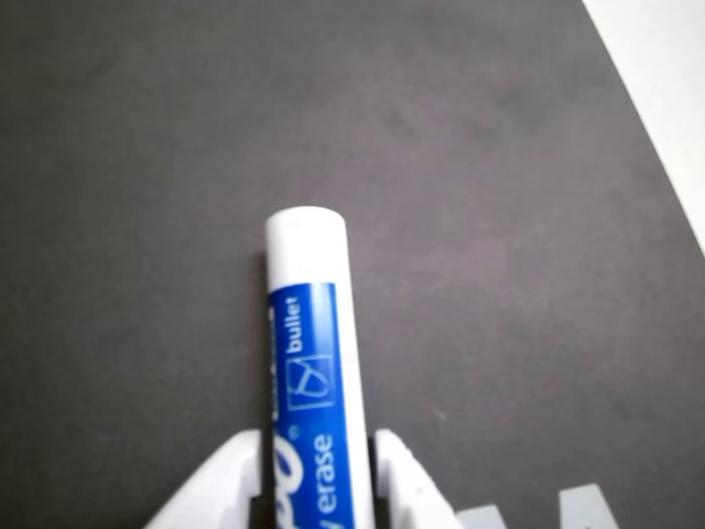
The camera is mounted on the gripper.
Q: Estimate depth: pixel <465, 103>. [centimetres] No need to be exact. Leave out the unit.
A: 10
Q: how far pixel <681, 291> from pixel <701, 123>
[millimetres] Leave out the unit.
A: 51
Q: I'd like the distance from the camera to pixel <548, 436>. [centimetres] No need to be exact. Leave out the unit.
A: 8
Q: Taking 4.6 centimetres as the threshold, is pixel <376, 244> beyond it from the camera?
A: Yes
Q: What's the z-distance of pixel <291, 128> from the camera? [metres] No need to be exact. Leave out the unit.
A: 0.09
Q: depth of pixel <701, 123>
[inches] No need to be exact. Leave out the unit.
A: 4
